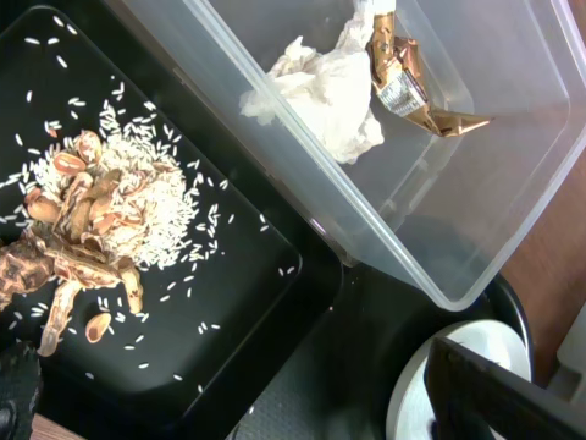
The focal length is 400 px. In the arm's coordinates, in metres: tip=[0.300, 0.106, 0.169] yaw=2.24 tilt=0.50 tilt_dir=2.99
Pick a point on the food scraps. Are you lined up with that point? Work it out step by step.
Food scraps: at (89, 220)
Spot straight below the gripper: (135, 242)
Offset right in the image ~ -0.027 m
Offset up in the image ~ 0.016 m
Image right, in the arm's axes = (cos(yaw), sin(yaw)) = (cos(2.24), sin(2.24)) = (-0.620, 0.784)
Image up, in the arm's axes = (-sin(yaw), cos(yaw)) = (-0.784, -0.620)
Move = offset right * image right + offset up * image up = -0.027 * (-0.620, 0.784) + 0.016 * (-0.784, -0.620) = (0.004, -0.031) m
New position = tip + move = (0.300, 0.106) + (0.004, -0.031) = (0.304, 0.075) m
Distance to move = sqrt(0.004**2 + (-0.031)**2) = 0.031 m
Lined up (within 0.02 m)? 0.031 >= 0.02, so no
